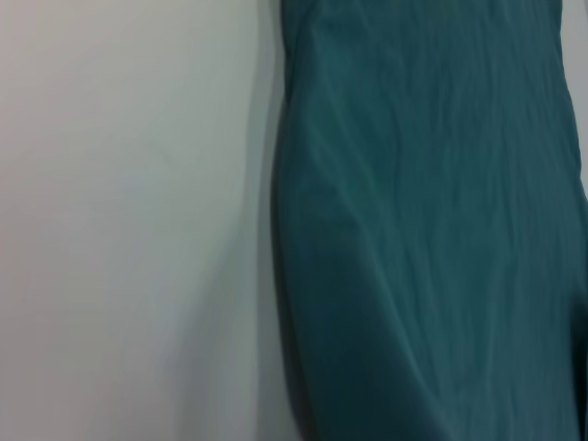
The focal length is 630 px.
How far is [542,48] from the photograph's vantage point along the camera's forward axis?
64.9 cm

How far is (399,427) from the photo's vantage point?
0.211 meters

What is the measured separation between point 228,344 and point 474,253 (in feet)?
0.703

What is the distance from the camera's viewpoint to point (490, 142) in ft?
1.439

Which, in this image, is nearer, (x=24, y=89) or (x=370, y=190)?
(x=24, y=89)

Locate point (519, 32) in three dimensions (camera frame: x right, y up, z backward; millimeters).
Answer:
(207, 172, -587)

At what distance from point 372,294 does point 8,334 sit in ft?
0.396

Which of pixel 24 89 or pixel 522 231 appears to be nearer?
pixel 24 89

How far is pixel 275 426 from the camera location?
0.627 feet

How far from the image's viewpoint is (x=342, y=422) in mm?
209

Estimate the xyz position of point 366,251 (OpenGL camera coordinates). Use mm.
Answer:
(26, -11, -230)

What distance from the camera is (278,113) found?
0.234 meters

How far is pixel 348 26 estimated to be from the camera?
0.274 metres

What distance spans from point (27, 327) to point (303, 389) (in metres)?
0.098

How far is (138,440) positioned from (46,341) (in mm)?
34

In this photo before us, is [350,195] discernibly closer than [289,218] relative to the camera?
No

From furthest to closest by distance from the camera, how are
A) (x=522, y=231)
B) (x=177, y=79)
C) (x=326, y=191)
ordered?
(x=522, y=231), (x=326, y=191), (x=177, y=79)

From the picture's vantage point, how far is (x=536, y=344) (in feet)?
1.364

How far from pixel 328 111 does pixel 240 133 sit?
0.151 ft

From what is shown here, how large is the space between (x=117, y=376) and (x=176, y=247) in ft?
0.131

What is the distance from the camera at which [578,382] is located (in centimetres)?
48.2

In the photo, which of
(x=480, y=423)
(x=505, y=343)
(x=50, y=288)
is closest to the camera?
(x=50, y=288)

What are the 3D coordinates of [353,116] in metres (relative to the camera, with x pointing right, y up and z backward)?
(0.026, 0.044, -0.271)
